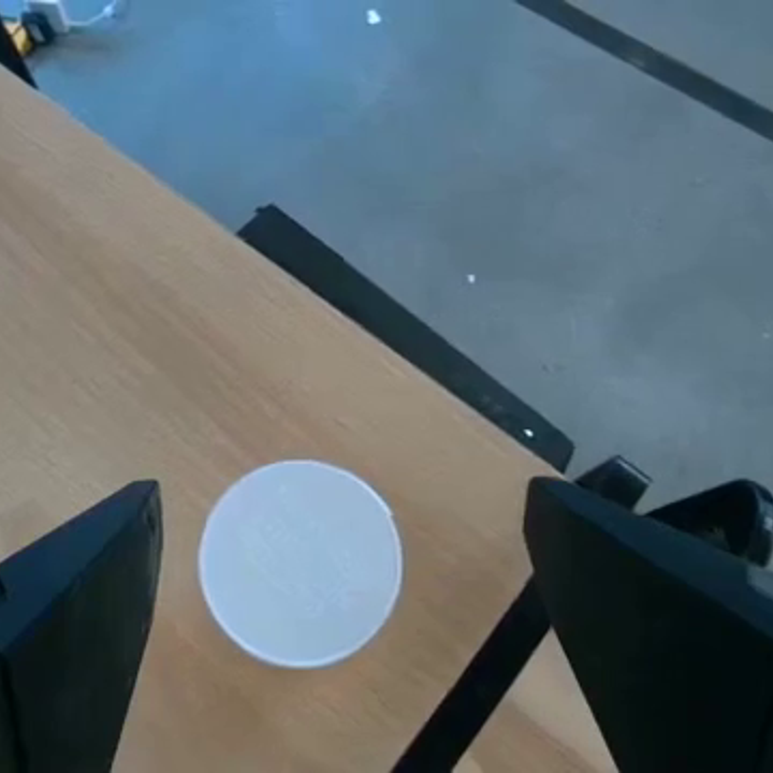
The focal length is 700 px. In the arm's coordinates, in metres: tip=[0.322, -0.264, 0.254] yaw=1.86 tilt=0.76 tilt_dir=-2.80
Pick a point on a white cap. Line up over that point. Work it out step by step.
White cap: at (301, 555)
Going straight down, the gripper lands at: (348, 555)
Error right in the image: about -0.010 m
Error up in the image: about 0.000 m
Image right, in the arm's axes = (cos(yaw), sin(yaw)) = (cos(1.86), sin(1.86)) = (-0.285, 0.958)
Image up, in the arm's axes = (-sin(yaw), cos(yaw)) = (-0.958, -0.285)
Move = error right * image right + error up * image up = -0.010 * (-0.285, 0.958) + 0.000 * (-0.958, -0.285) = (0.003, -0.010) m
New position = tip + move = (0.322, -0.264) + (0.003, -0.010) = (0.325, -0.274) m
Length of the move = sqrt(0.003^2 + (-0.010)^2) = 0.010 m
Lined up before moving (within 0.02 m)? 0.010 < 0.02, so yes
